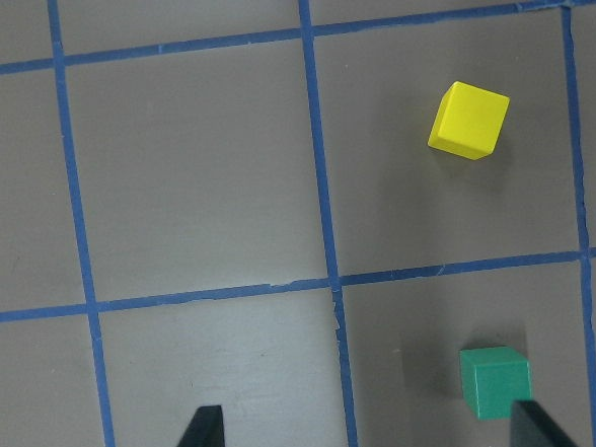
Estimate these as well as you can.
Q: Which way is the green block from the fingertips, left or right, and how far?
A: right by 13.2 cm
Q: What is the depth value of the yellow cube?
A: around 39.5 cm
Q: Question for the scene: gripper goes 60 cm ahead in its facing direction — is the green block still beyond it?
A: no
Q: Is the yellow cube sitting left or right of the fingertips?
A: right
